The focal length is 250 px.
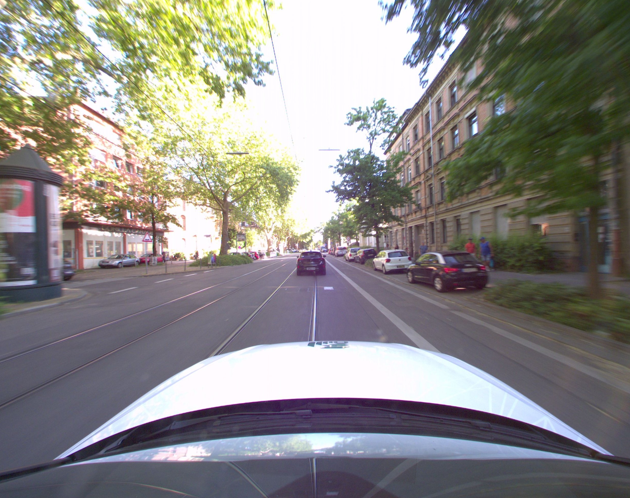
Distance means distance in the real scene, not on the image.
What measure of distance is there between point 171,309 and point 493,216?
1700 cm

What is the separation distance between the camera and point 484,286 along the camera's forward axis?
841cm

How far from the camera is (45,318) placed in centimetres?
664

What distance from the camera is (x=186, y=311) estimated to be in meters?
6.64

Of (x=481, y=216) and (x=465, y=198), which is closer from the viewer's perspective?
(x=481, y=216)

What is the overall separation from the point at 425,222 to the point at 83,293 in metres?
24.3

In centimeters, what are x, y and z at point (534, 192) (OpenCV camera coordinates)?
(445, -113, 481)

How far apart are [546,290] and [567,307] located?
2.73ft

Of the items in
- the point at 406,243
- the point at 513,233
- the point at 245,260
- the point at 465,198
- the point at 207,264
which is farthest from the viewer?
the point at 245,260

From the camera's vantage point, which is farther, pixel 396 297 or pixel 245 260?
pixel 245 260

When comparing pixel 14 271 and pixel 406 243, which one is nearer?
pixel 14 271

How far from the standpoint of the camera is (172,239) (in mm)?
48756

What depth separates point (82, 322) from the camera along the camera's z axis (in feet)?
19.6

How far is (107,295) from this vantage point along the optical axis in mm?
9944

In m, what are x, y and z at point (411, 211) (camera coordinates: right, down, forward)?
(10.70, -4.05, 26.62)

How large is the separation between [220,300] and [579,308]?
8.57 m

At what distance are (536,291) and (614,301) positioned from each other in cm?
135

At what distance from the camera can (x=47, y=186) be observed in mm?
8962

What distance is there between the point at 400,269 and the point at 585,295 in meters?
9.52

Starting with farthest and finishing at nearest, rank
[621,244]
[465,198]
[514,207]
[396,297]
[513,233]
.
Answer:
[465,198] > [513,233] > [621,244] > [396,297] > [514,207]

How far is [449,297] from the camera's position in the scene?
7553 millimetres

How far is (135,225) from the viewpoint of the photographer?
106 ft

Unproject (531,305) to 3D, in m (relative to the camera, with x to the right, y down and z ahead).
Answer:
(4.87, 1.25, 5.35)
